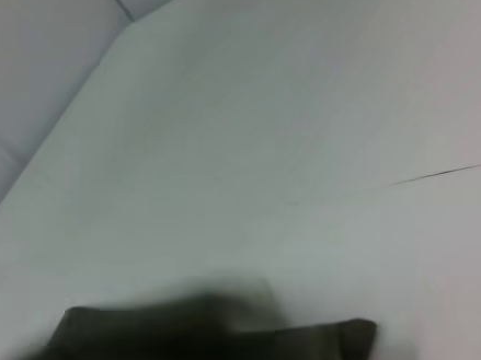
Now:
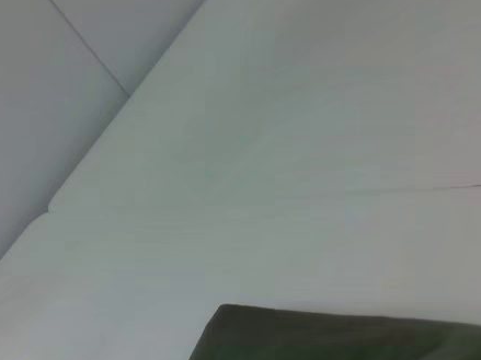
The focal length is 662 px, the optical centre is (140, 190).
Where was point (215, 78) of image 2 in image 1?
[93, 144]
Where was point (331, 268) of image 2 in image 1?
[160, 284]
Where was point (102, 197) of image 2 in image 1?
[0, 254]
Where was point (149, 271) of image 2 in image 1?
[34, 309]
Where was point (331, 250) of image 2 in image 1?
[161, 271]
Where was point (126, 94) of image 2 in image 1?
[23, 163]
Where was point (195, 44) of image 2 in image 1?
[80, 115]
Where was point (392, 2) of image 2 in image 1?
[219, 76]
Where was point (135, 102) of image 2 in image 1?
[30, 169]
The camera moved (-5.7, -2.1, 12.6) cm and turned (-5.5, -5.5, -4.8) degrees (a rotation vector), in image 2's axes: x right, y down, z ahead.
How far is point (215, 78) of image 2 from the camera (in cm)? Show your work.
In image 1: (93, 144)
Lens distortion: small
With the camera's turn undone = (93, 144) rotated by (5.5, 5.5, 4.8) degrees = (163, 79)
Parallax in x = 163 − 215 = -52 px
Pixels from centre = 163 − 140 = 23 px
Depth = (focal length × move right − pixels from centre × move ahead) / parallax = (662 × (-5.7) − 23 × 12.6) / (-52) = (-3773.4 − 289.8) / (-52) = -4063.2 / (-52) = 78.1 cm
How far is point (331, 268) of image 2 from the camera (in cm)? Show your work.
In image 1: (160, 284)
Lens distortion: small
With the camera's turn undone = (160, 284) rotated by (5.5, 5.5, 4.8) degrees = (218, 224)
Parallax in x = 218 − 331 = -113 px
Pixels from centre = 218 − 140 = 78 px
Depth = (focal length × move right − pixels from centre × move ahead) / parallax = (662 × (-5.7) − 78 × 12.6) / (-113) = (-3773.4 − 982.8) / (-113) = -4756.2 / (-113) = 42.1 cm
